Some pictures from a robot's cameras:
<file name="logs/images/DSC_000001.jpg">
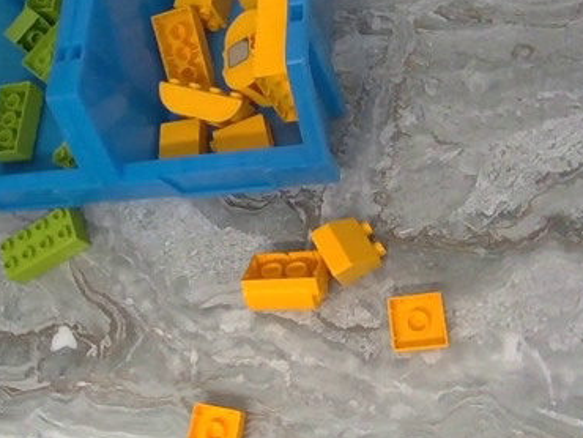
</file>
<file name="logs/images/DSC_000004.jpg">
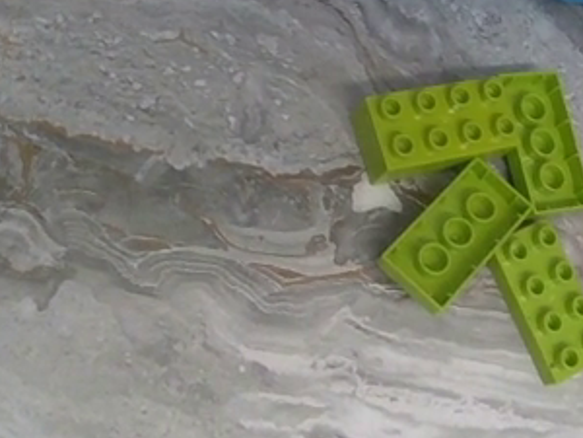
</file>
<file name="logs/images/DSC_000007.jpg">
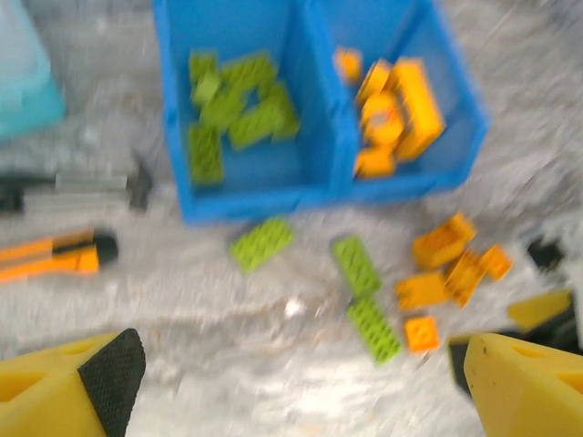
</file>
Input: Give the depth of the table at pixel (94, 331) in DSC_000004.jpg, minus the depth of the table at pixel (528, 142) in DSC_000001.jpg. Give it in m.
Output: -0.120
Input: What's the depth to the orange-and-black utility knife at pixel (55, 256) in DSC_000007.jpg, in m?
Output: 0.328
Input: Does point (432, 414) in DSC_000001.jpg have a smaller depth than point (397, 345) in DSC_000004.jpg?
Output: No
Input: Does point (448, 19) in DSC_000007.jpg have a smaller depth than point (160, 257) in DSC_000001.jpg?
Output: No
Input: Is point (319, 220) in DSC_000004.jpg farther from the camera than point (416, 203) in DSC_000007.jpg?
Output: No
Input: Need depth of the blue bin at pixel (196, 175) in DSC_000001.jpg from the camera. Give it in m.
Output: 0.391
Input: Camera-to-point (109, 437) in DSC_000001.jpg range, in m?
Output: 0.406
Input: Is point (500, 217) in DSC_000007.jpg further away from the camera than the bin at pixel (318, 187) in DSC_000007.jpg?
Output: Yes
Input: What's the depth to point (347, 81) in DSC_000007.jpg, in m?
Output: 0.466
